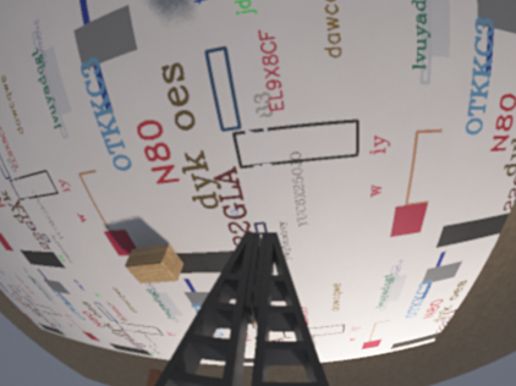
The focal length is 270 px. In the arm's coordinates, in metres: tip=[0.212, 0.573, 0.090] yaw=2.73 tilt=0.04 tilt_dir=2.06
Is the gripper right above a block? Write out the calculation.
Block: at (154, 264)
Where the gripper would land: (267, 172)
Offset right in the picture: about -0.089 m
Offset up in the picture: about -0.065 m
Picture right, in the arm's axes = (cos(yaw), sin(yaw)) = (cos(2.73), sin(2.73)) = (-0.916, 0.400)
Picture up, in the arm's axes = (-sin(yaw), cos(yaw)) = (-0.400, -0.916)
Move = offset right * picture right + offset up * picture up = -0.089 * (-0.916, 0.400) + (-0.065) * (-0.400, -0.916) = (0.108, 0.024) m
Goal = tip + move = (0.212, 0.573) + (0.108, 0.024) = (0.320, 0.597) m
Length of the move = sqrt(0.108^2 + 0.024^2) = 0.111 m
Lined up (within 0.02 m)? 0.111 >= 0.02, so no
